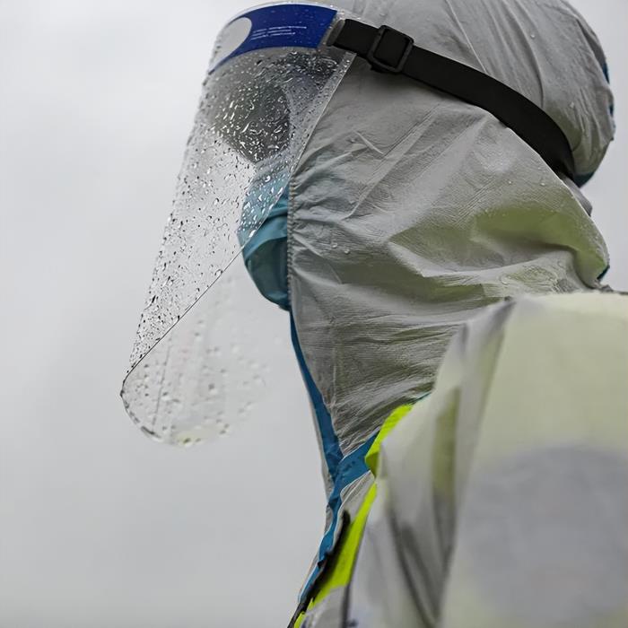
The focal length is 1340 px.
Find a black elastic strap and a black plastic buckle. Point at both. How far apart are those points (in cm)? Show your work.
Black elastic strap: at (459, 86), depth ~ 67.4 cm
Black plastic buckle: at (389, 50), depth ~ 68.3 cm
Difference in the image plane ~ 4.0 cm
Depth difference = 68.3 - 67.4 = 0.9 cm
Distance = sqrt(difference in the image plane**2 + depth difference**2) = sqrt(4.0**2 + 0.9**2) = 4.1 cm
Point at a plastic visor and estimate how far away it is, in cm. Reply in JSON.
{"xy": [226, 215], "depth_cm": 70.6}
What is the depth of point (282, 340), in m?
0.699
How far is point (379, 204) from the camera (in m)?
0.660
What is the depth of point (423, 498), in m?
0.408
